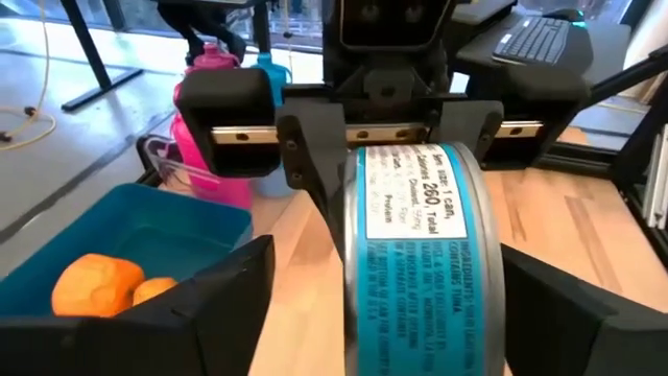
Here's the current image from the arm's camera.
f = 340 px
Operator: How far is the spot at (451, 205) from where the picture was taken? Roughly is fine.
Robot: 0.09 m
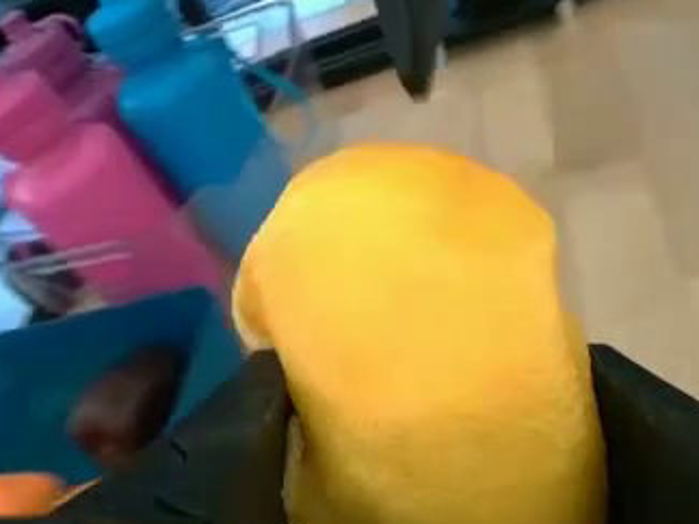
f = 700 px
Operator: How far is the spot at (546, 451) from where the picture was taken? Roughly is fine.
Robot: 0.08 m
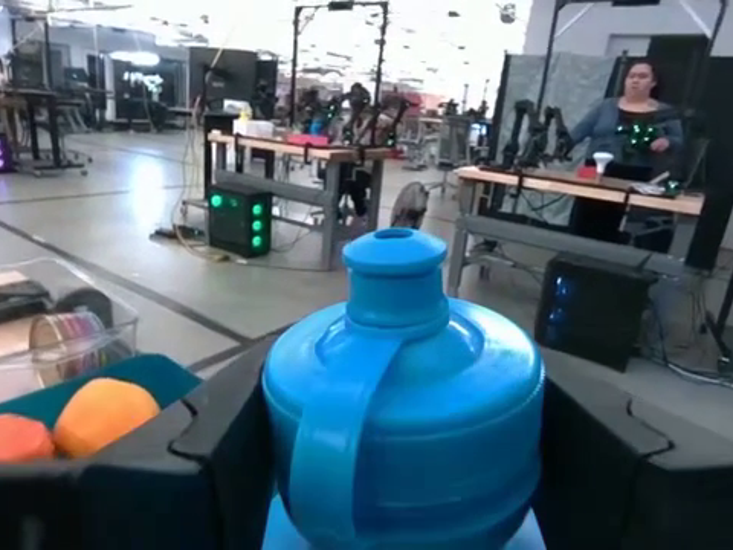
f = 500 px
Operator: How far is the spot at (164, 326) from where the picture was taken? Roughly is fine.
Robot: 2.46 m
